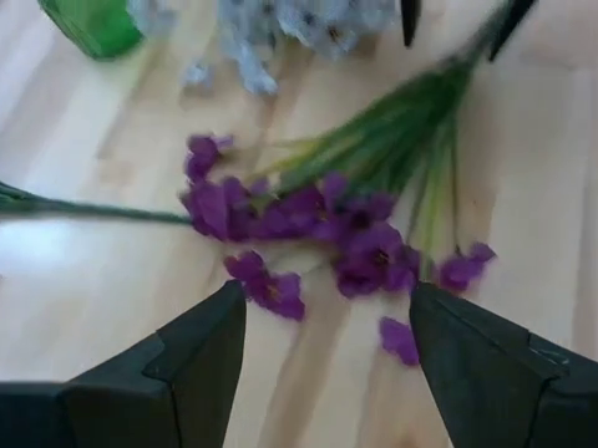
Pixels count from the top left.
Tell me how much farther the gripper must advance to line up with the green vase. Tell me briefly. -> About 23.2 centimeters along the axis.
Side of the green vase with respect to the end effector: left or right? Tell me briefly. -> Left, that's it.
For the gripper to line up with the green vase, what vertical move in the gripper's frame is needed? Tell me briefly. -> Target offset 9.9 centimeters up.
